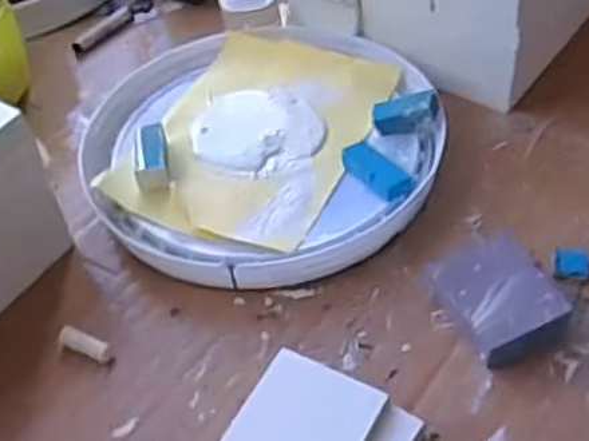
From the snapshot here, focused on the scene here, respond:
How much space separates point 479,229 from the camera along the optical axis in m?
0.633

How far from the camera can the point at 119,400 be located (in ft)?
1.874

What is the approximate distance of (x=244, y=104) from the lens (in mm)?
743

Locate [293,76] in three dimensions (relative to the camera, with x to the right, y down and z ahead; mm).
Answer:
(-1, -137, 762)

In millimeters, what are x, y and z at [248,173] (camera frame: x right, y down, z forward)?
(-39, -40, 675)

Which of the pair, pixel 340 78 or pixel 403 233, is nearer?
pixel 403 233

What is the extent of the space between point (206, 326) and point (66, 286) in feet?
0.427

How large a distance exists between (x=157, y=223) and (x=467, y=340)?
0.868ft

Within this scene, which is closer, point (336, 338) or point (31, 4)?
point (336, 338)

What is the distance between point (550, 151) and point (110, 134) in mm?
391

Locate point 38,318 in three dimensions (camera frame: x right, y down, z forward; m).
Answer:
(-0.201, 0.077, 0.636)

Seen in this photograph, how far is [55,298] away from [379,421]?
0.288 metres

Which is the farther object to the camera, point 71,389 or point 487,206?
point 487,206

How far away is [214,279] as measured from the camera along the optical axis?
23.86 inches

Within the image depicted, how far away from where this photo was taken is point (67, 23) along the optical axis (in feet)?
2.953

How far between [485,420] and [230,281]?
21.0cm

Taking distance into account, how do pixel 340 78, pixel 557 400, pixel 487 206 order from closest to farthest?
pixel 557 400 → pixel 487 206 → pixel 340 78

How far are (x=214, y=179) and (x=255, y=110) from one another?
0.098 metres

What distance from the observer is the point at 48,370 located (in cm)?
60.0

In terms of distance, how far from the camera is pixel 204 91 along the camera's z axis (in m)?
0.757

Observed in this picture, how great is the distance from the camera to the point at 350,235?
0.611 metres

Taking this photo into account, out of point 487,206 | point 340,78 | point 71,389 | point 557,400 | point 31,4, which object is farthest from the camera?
point 31,4

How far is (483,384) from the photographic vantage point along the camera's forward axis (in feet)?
1.772
